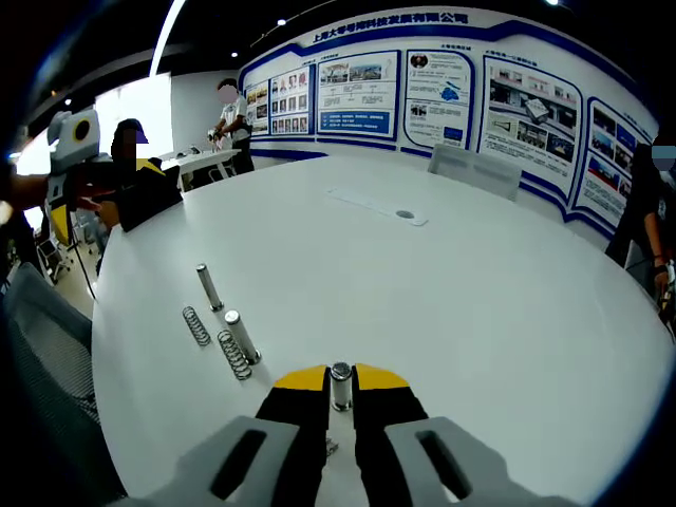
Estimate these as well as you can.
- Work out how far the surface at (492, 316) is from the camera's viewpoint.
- Depth: 21.9 centimeters.
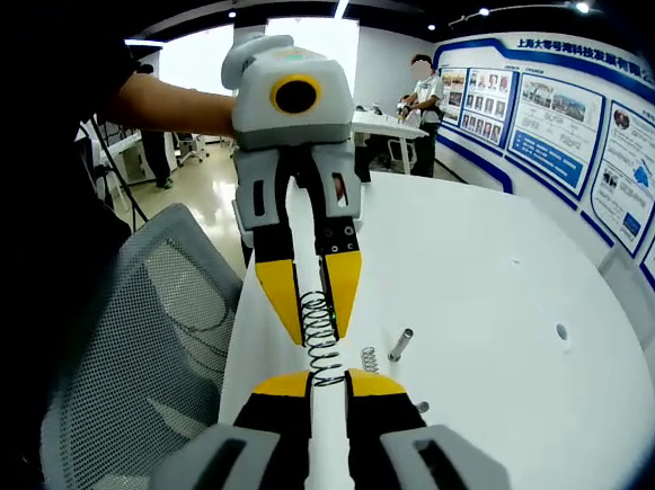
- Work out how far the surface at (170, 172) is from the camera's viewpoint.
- Depth: 313.2 centimeters.
